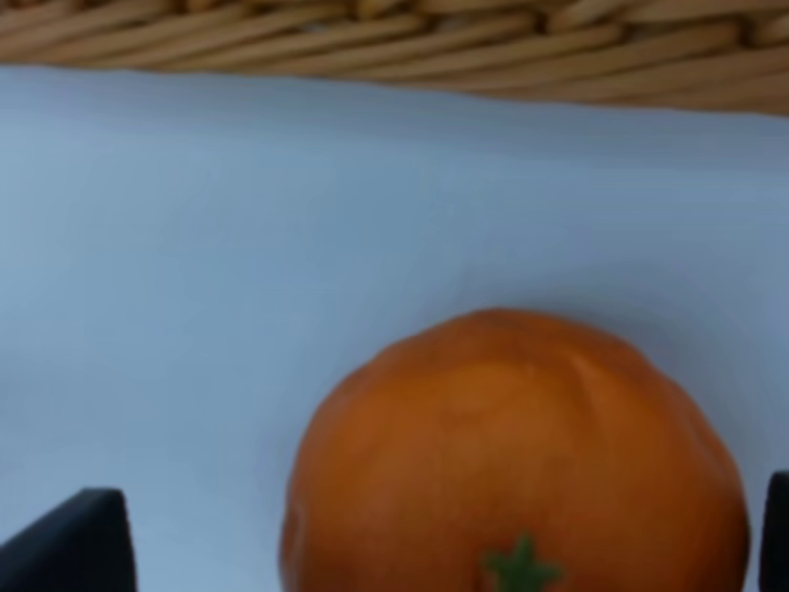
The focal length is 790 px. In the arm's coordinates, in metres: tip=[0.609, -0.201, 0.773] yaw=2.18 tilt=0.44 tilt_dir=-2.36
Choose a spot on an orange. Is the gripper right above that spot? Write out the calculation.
Orange: at (513, 460)
Spot straight below the gripper: (449, 522)
Error right in the picture ≈ 0.009 m
Error up in the picture ≈ 0.012 m
Picture right, in the arm's axes = (cos(yaw), sin(yaw)) = (cos(2.18), sin(2.18)) = (-0.572, 0.820)
Picture up, in the arm's axes = (-sin(yaw), cos(yaw)) = (-0.820, -0.572)
Move = error right · picture right + error up · picture up = 0.009 · (-0.572, 0.820) + 0.012 · (-0.820, -0.572) = (-0.015, 0.001) m
New position = tip + move = (0.609, -0.201) + (-0.015, 0.001) = (0.594, -0.200) m
Distance to move = √((-0.015)² + 0.001²) = 0.015 m
Lined up (within 0.02 m)? 0.015 < 0.02, so yes
